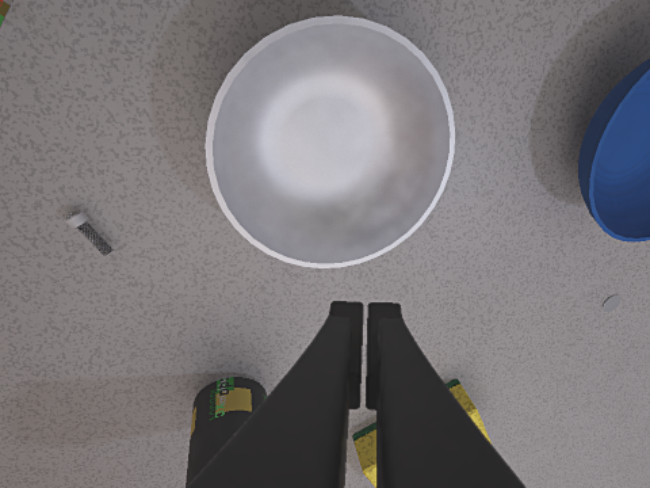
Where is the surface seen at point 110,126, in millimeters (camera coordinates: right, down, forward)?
(-106, -58, 214)

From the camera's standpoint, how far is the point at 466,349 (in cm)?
34.9

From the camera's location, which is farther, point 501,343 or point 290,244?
point 501,343

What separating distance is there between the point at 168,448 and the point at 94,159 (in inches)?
9.02

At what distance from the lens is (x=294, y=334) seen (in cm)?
30.1

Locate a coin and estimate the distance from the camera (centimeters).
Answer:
[611,302], 35.9 centimeters

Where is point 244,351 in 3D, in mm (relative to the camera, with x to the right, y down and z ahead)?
(-57, 78, 299)

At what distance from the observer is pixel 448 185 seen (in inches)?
10.54

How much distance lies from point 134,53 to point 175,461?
11.74 inches

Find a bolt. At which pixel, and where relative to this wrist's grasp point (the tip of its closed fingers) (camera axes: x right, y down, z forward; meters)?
(88, 231), offset (-0.136, -0.025, 0.127)

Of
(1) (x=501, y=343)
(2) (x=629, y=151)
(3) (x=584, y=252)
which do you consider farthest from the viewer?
(1) (x=501, y=343)

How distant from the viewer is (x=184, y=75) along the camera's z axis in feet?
0.687

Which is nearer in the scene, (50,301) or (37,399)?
(50,301)

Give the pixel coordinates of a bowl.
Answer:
(329,141)

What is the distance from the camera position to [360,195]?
0.251 metres

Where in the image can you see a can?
[220,418]

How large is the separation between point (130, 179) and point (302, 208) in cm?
9.3

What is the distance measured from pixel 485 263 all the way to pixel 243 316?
186 mm

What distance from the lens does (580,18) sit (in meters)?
0.231

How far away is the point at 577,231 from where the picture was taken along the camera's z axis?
1.020 feet

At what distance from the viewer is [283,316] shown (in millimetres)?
291
